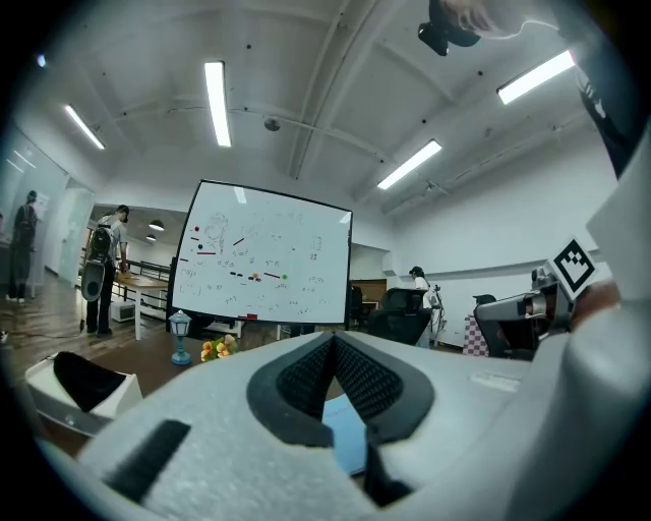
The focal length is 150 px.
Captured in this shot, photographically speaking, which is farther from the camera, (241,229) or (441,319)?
(441,319)

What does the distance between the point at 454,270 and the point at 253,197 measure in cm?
324.3

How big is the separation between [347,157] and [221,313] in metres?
3.072

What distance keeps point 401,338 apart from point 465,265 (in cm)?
235.8

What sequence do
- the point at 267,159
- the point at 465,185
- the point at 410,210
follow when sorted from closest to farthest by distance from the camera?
the point at 465,185 → the point at 267,159 → the point at 410,210

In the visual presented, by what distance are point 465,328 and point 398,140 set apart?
3.418 meters

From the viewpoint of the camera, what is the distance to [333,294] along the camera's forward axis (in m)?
1.066

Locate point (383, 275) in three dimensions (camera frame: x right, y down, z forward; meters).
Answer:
(1.540, 0.464, 4.170)

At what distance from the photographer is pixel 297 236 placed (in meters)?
1.038

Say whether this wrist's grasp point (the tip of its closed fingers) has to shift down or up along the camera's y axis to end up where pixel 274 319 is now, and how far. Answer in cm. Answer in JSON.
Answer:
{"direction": "down", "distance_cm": 32.8}

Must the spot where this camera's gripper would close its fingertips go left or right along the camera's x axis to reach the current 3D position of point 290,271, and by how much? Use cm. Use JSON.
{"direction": "left", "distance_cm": 26.4}

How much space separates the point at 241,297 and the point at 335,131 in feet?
8.852

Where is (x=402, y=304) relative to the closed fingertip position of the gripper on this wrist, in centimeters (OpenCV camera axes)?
(45.5, 23.9, 78.9)

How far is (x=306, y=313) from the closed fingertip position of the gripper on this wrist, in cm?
93.8

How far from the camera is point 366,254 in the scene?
16.066 ft

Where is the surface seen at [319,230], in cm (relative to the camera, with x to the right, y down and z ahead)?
(-6.9, -20.7, 110.3)

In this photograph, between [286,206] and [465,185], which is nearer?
[286,206]

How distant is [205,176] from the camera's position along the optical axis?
2422 mm

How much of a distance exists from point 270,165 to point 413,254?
3.819 m

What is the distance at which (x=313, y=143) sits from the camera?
2.228m

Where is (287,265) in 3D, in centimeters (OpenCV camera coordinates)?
(-27.6, 4.1, 98.6)

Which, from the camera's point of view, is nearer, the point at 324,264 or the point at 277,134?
the point at 324,264

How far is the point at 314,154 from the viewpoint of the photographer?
2459 mm

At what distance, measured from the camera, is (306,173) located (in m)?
2.981

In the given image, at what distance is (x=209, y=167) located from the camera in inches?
96.16

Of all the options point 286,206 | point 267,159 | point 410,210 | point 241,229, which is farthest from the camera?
point 410,210

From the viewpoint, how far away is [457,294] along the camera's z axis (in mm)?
2315
